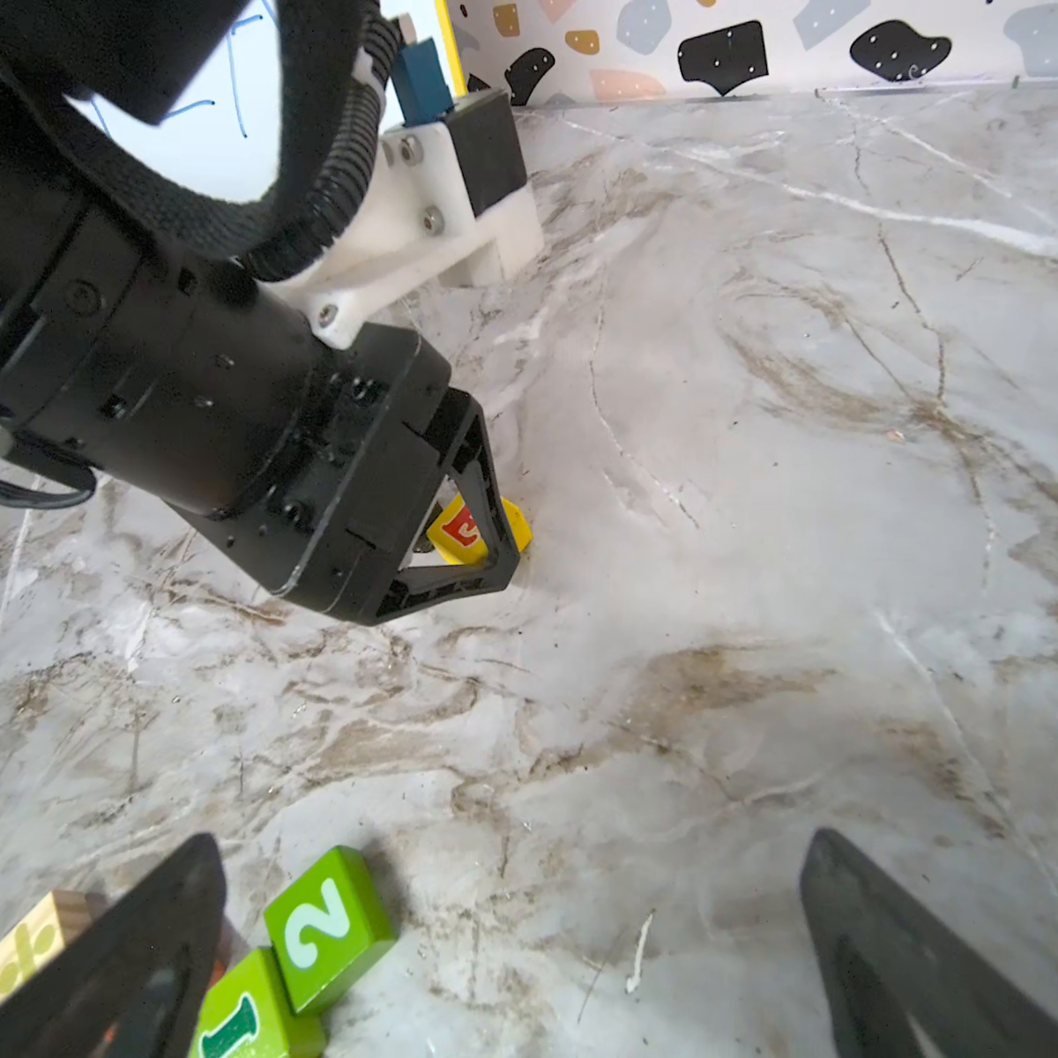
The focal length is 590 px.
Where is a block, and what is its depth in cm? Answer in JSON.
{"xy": [330, 927], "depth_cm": 17.5}
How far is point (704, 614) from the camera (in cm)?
20.4
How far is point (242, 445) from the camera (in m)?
0.135
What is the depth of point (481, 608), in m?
0.232
